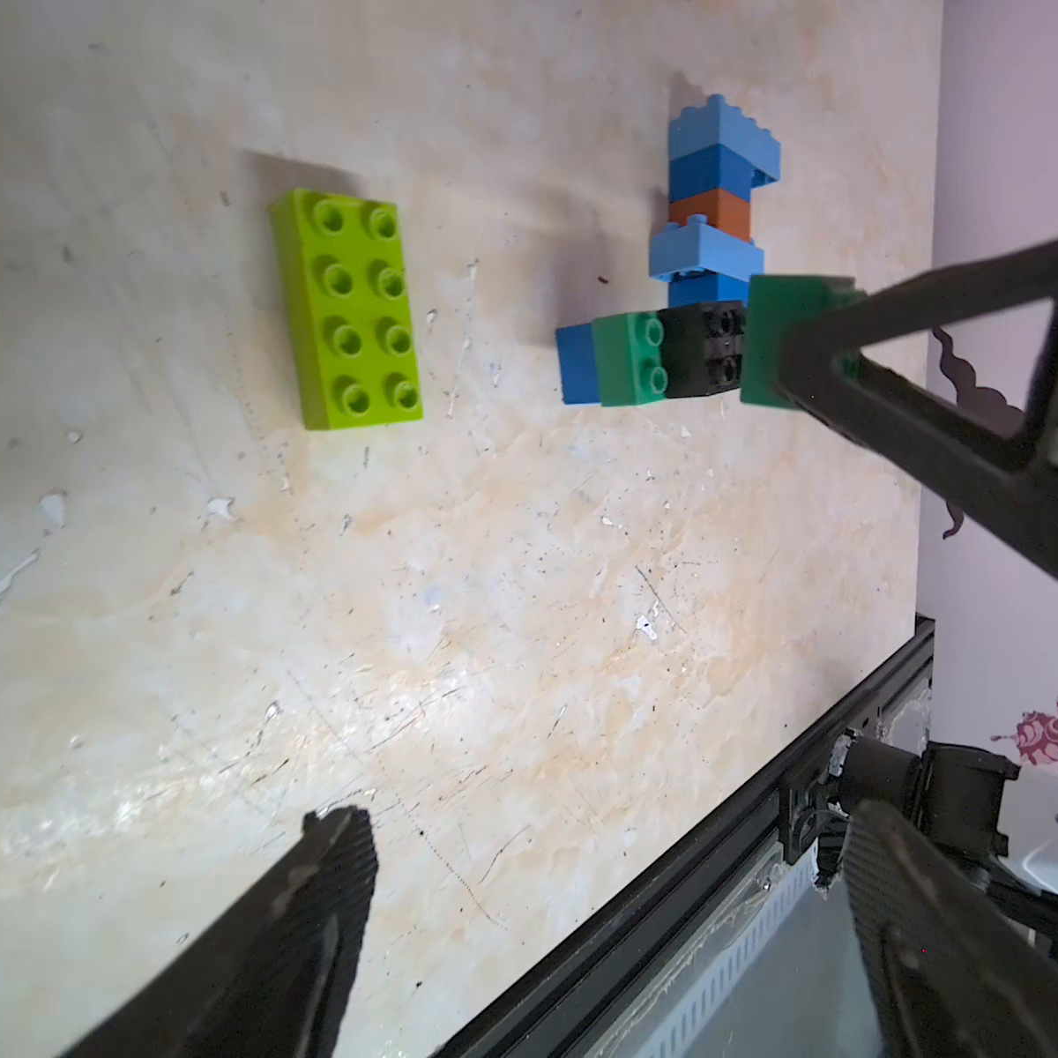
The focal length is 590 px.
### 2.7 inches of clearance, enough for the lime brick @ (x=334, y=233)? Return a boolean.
True

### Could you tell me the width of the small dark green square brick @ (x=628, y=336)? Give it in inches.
0.9 inches

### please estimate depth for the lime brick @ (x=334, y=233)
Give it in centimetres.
16.7 centimetres

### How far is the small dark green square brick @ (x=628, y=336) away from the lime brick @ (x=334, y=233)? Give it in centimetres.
9.8 centimetres

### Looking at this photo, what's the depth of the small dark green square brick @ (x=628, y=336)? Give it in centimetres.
21.4 centimetres

